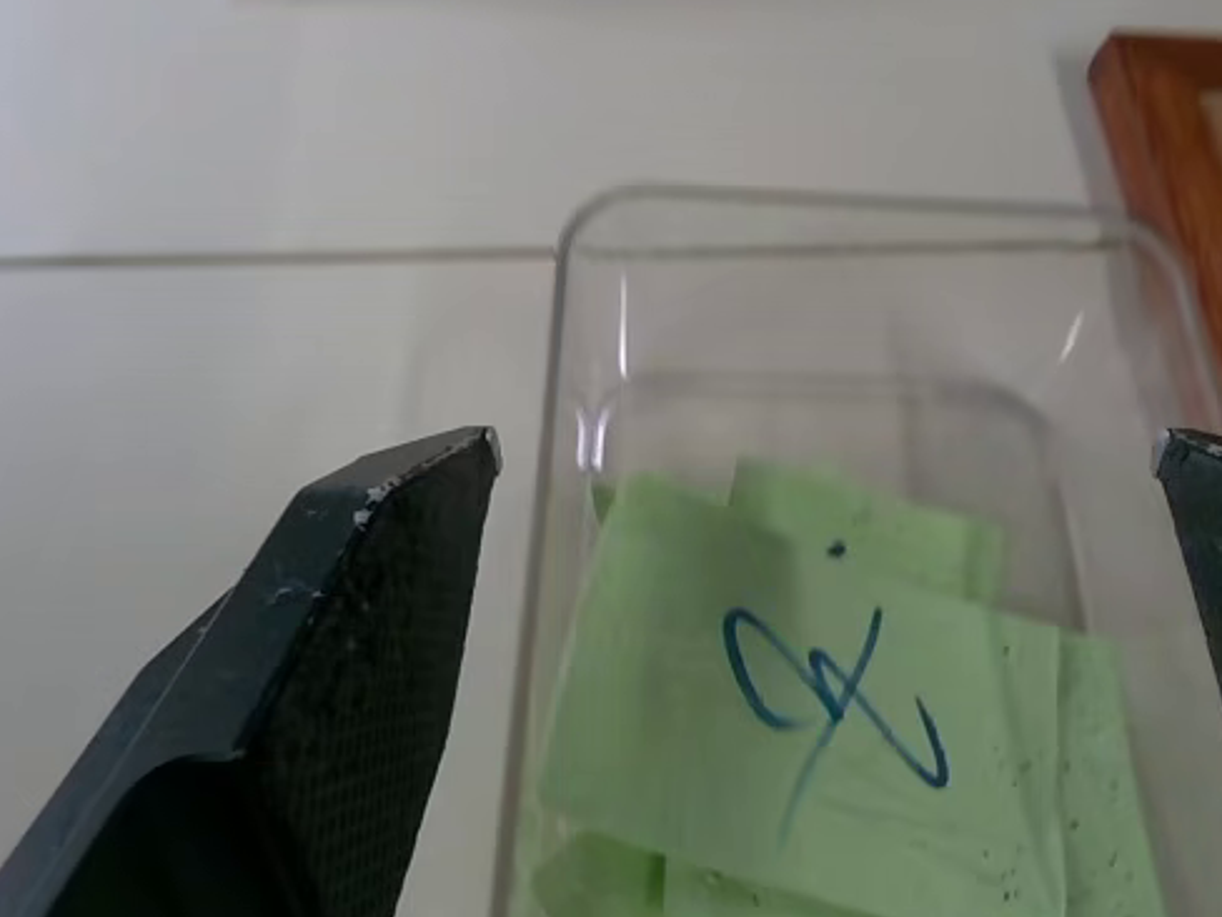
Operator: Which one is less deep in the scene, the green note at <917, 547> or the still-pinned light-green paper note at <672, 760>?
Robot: still-pinned light-green paper note
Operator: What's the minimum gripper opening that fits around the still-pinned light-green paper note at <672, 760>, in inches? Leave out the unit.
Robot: 2
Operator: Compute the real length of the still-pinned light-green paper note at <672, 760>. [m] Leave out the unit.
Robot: 0.07
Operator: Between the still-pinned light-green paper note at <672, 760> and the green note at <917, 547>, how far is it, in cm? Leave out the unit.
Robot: 6
